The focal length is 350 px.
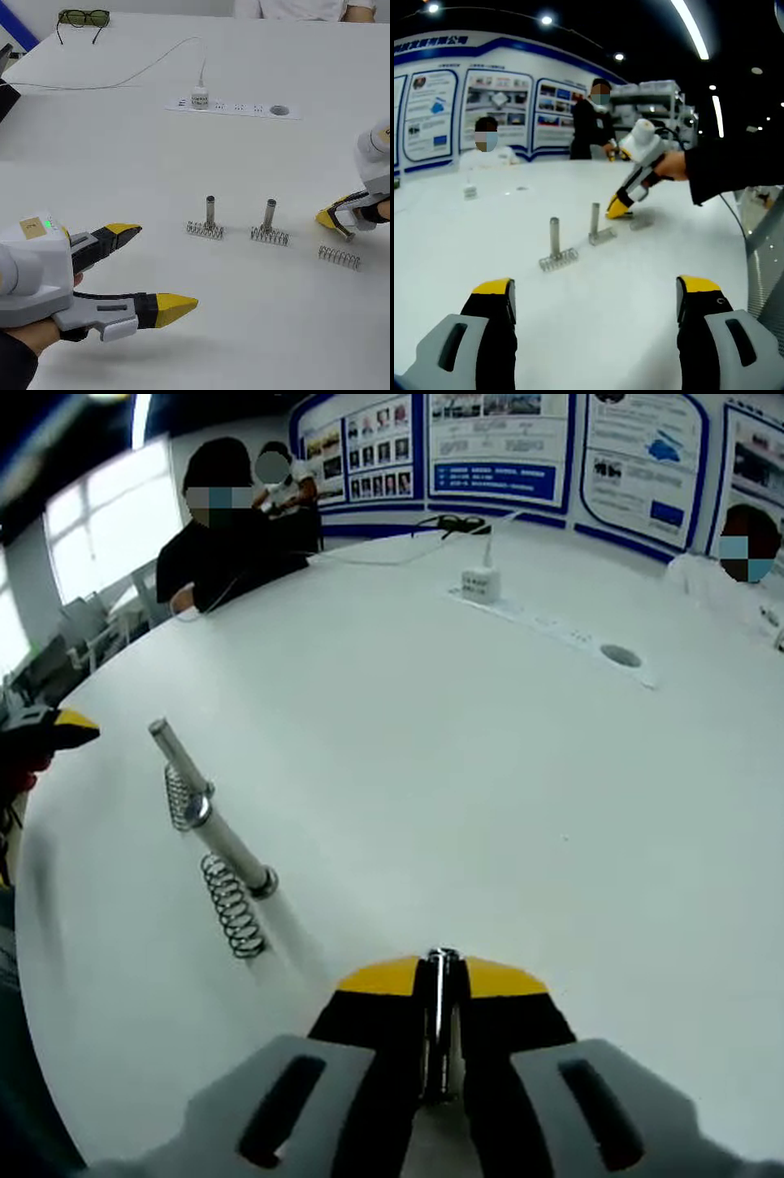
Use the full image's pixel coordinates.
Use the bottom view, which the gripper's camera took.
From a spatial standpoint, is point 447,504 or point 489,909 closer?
point 489,909

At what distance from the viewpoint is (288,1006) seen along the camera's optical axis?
0.366 feet

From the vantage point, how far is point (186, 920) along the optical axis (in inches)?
5.46

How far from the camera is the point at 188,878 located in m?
0.154

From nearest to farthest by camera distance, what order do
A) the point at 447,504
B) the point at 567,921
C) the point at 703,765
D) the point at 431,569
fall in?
the point at 567,921
the point at 703,765
the point at 431,569
the point at 447,504

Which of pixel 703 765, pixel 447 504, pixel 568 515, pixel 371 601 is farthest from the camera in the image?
pixel 447 504

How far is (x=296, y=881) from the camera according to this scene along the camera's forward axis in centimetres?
14.8

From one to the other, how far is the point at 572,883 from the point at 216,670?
0.346 meters

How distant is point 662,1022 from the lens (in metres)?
0.080

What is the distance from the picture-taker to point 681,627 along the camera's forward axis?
1.044ft

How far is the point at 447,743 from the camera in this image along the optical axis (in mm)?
192

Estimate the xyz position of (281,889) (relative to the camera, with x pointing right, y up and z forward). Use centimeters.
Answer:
(-5.1, -4.6, 14.5)

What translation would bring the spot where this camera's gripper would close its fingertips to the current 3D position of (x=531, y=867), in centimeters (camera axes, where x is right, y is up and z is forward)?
(3.8, 3.1, 1.6)

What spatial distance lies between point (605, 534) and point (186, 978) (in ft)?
7.245

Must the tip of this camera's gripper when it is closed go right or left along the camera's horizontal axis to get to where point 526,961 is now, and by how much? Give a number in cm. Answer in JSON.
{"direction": "right", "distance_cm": 2.7}

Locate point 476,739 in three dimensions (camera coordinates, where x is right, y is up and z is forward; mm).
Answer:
(48, 27, 192)

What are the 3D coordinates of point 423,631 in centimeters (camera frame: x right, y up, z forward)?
(2.5, 14.1, 29.2)

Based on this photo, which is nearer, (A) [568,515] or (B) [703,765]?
(B) [703,765]

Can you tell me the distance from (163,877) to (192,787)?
5.4cm

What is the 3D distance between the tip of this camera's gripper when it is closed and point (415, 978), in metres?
0.041

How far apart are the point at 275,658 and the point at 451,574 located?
0.293 meters

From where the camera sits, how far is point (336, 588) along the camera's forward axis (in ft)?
1.381

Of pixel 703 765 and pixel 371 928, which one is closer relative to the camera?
pixel 371 928

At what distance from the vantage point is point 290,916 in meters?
0.137

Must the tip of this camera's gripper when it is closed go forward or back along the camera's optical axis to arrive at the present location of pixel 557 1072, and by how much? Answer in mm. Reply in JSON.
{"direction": "back", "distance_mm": 79}

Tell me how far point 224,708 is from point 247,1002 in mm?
215

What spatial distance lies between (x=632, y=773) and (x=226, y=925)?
22.7 cm
